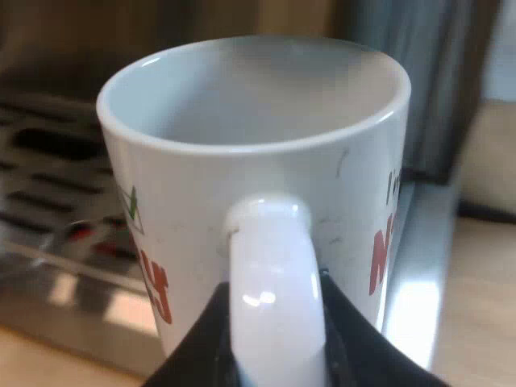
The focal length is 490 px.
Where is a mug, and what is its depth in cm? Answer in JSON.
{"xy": [256, 205], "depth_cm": 10.1}
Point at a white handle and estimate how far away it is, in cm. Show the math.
Location: (278, 336)
Edge pixels: (229, 294), (320, 290)
Span in pixels = sqrt((320 - 229)**2 + (294 - 290)**2) = 91 px
Physical span ~ 1.6 cm
Distance = focal length * physical span / span in pixels = 490 * 1.6 / 91 = 8.6 cm
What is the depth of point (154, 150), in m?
0.103
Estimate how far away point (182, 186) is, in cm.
10.4
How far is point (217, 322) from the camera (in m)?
0.080
